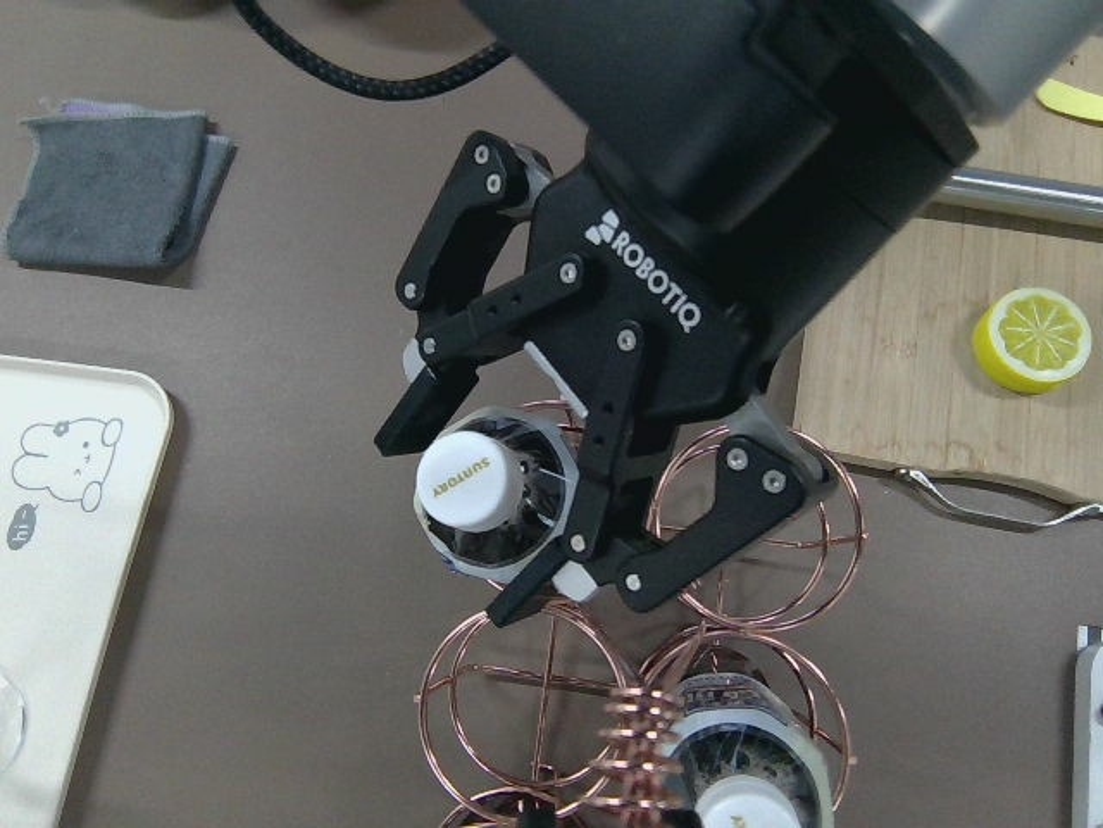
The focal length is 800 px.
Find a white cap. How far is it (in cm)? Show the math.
Position in the image: (469, 475)
Endpoints: (423, 459), (516, 505)
Size in the image = sqrt((516 - 423)^2 + (505 - 459)^2) = 104 px
Physical size: about 3.4 cm
Depth = focal length * physical size / size in the image = 800 * 3.4 / 104 = 26.2 cm
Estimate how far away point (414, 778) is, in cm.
43.7
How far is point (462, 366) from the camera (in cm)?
25.1
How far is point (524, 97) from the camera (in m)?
0.566
